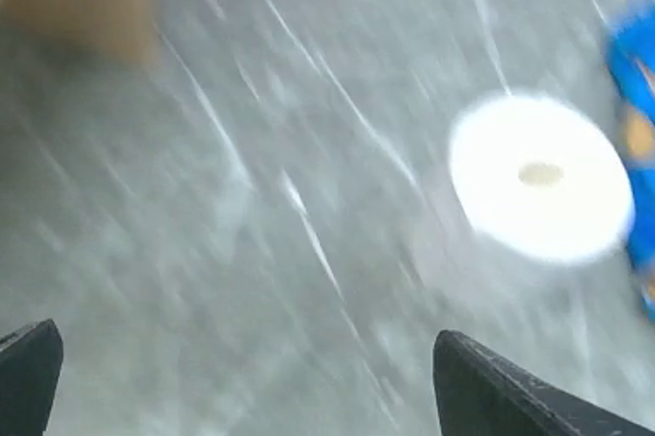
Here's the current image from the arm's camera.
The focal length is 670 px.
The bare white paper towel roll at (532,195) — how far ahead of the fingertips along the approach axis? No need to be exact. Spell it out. Twenty-one centimetres
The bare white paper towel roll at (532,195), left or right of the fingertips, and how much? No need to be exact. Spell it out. Right: sixteen centimetres
